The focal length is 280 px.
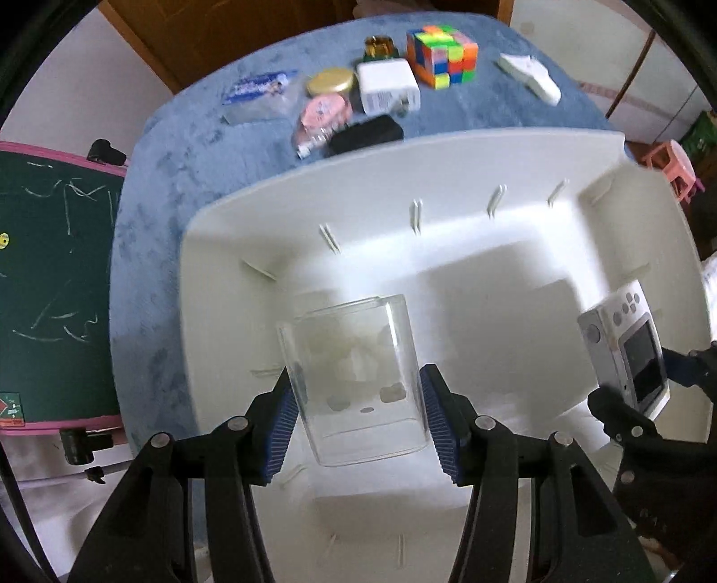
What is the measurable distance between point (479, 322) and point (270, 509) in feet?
0.570

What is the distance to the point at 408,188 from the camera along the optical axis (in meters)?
0.138

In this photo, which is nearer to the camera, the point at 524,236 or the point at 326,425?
the point at 326,425

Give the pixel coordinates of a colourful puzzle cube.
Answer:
(442, 56)

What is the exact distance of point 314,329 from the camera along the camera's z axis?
0.098 meters

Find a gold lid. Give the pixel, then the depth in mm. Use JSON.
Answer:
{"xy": [330, 81], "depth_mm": 213}

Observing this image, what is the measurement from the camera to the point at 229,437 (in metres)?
0.067

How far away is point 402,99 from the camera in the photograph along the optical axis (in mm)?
195

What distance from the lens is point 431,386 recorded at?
93 millimetres

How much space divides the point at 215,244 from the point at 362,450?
12.5cm

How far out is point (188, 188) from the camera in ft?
0.760

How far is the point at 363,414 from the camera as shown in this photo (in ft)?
0.323

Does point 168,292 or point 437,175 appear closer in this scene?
point 437,175

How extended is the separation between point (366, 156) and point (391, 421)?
11.0cm

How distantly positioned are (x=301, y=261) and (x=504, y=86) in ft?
0.936

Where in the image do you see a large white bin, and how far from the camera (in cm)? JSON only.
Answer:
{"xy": [313, 189], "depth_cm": 12.3}

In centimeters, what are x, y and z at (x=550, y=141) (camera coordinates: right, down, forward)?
(10.3, -8.5, 10.3)

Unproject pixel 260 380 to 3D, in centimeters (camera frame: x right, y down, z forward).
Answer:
(-6.0, 4.9, 15.5)

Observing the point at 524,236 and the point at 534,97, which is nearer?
the point at 524,236

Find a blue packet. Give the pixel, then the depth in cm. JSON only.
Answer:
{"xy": [257, 88], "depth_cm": 20.5}

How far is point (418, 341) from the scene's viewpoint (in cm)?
17.3

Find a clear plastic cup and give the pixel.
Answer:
[353,381]

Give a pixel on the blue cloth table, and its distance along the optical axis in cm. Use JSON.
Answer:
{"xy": [179, 148], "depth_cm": 25.1}
